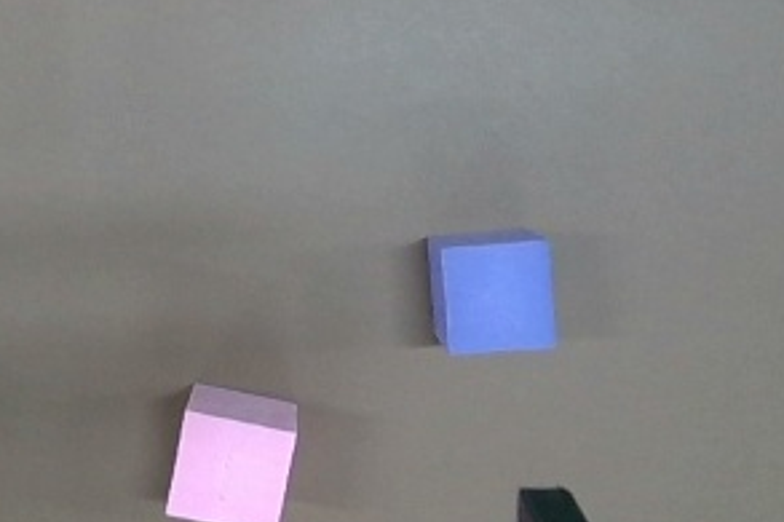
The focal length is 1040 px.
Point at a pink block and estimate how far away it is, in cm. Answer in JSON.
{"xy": [236, 435], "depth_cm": 57.2}
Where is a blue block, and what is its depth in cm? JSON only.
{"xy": [493, 282], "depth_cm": 56.5}
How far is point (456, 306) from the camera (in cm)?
56.5
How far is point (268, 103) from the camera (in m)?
0.624
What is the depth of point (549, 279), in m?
0.564
